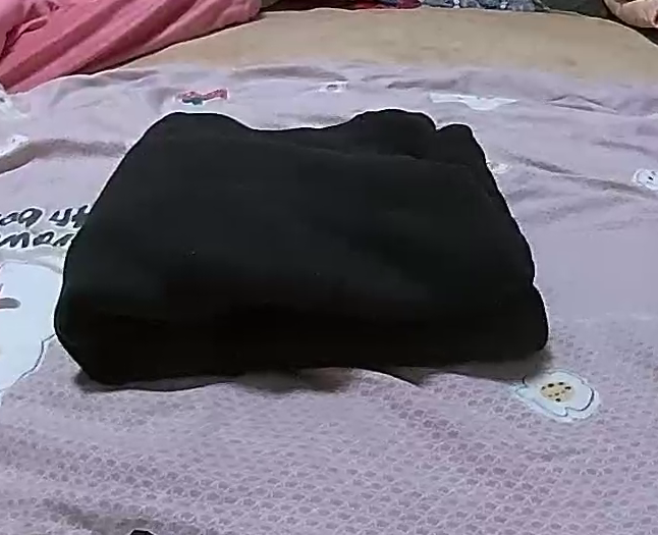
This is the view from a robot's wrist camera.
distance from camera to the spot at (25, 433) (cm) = 21.5
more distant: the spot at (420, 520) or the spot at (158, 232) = spot at (158, 232)
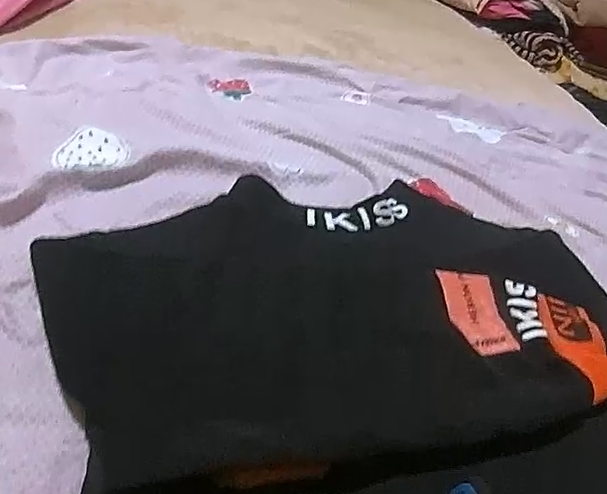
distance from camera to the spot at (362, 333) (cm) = 30.0
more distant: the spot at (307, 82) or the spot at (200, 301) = spot at (307, 82)
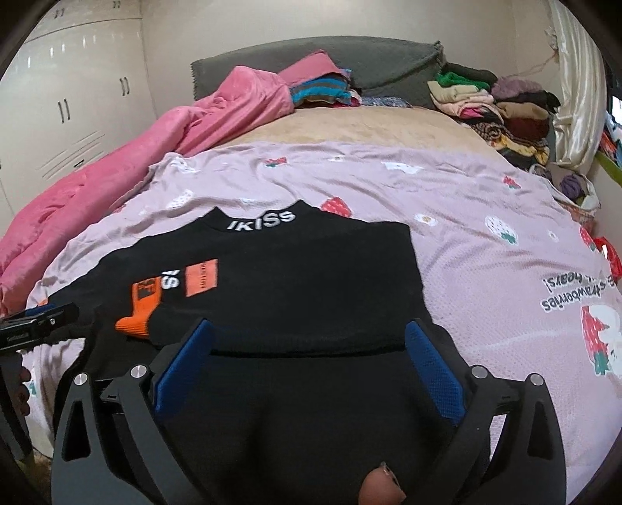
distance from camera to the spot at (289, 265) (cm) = 26.2
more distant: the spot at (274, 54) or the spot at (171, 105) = spot at (171, 105)
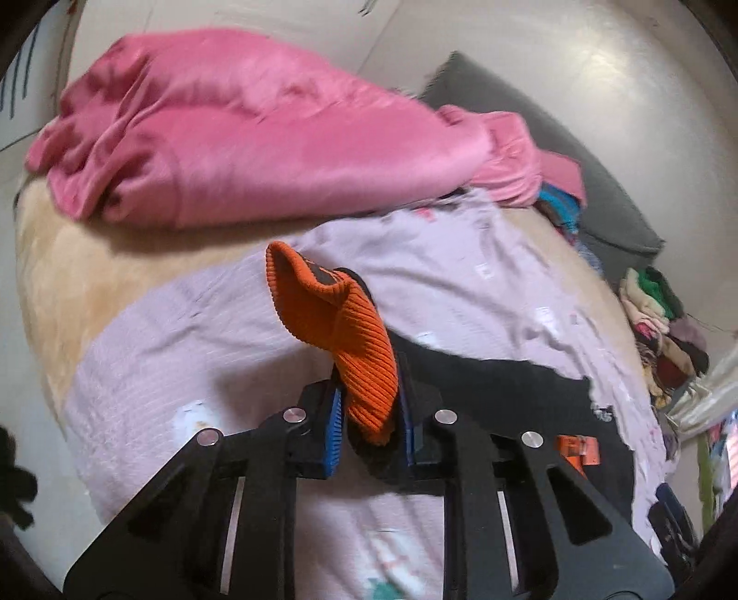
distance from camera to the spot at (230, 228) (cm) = 25.2
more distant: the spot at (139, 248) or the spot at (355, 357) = spot at (139, 248)
